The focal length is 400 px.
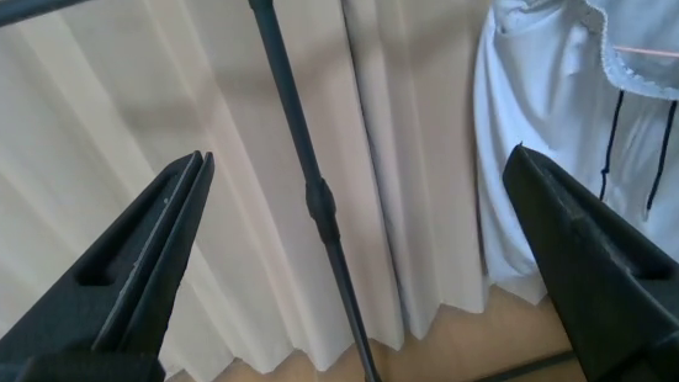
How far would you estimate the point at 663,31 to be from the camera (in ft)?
1.310

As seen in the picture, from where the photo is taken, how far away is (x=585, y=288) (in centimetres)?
11.2

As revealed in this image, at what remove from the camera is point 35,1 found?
0.295m

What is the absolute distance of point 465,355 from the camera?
112.0 cm

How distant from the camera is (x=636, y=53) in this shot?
16.23 inches

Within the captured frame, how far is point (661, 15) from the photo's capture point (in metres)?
0.395
